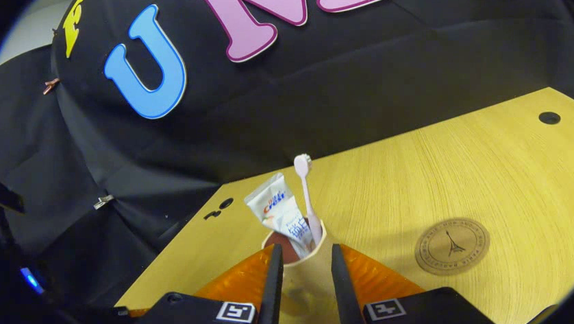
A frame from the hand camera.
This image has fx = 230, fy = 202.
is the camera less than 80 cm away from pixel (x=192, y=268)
yes
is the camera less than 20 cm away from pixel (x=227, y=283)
yes
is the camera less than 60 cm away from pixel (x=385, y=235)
yes
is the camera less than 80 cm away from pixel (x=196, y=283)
yes
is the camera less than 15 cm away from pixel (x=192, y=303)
yes
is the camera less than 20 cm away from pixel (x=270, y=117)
no
